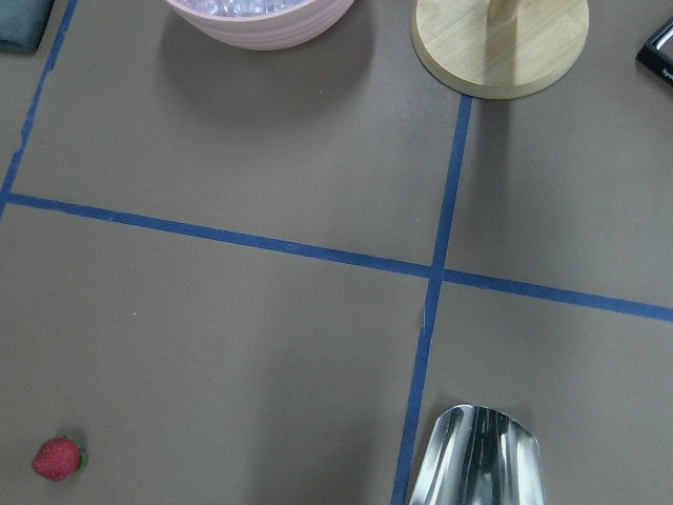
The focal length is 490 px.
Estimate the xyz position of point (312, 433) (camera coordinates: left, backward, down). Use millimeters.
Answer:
(19, -377, 142)

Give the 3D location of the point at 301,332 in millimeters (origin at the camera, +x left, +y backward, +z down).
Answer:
(30, -395, 67)

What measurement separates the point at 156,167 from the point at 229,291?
0.136 metres

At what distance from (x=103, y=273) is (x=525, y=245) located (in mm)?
357

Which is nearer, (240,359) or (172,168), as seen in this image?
(240,359)

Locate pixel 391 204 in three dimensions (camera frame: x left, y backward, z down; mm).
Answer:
(-45, -409, -39)

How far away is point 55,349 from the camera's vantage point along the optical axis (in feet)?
1.360

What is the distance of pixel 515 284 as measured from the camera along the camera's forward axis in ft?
1.259

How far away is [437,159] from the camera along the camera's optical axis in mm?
413

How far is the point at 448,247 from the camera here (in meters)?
0.396

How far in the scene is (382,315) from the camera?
0.390 meters

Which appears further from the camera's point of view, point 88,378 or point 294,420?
point 88,378

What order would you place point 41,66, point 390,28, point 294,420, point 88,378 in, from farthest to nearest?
1. point 41,66
2. point 390,28
3. point 88,378
4. point 294,420

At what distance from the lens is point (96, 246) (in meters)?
0.430

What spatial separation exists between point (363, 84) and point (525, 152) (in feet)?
0.498

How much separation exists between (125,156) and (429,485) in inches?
14.86

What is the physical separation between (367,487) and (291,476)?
0.058m

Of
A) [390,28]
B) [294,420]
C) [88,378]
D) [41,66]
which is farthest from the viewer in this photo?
[41,66]

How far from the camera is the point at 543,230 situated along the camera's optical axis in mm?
390

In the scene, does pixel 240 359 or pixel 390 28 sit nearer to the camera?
pixel 240 359

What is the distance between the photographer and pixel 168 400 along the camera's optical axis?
0.395m

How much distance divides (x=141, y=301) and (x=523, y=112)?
1.190ft

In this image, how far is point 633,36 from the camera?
41.7cm
